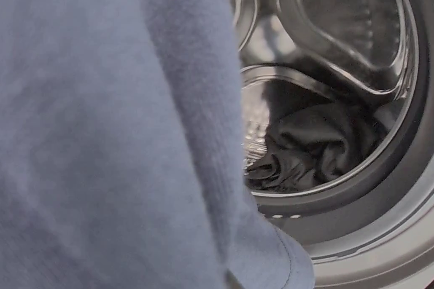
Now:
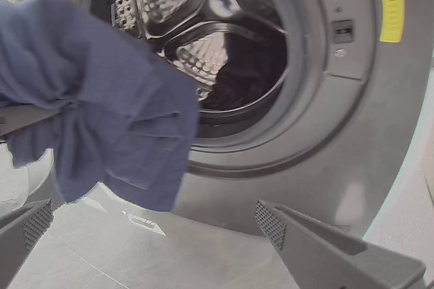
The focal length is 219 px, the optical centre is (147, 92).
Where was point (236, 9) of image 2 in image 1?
[289, 48]
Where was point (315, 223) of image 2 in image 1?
on the gripper
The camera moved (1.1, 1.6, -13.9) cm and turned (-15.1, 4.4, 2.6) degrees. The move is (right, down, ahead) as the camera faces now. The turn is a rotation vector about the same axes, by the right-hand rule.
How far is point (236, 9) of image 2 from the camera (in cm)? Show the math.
Match in image 1: (289, 48)
Lens distortion: too large to triangulate
Depth ≈ 45.7 cm
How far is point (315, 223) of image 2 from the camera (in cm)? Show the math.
Match in image 1: it moves with the camera, so can't triangulate
Depth ≈ 6.1 cm
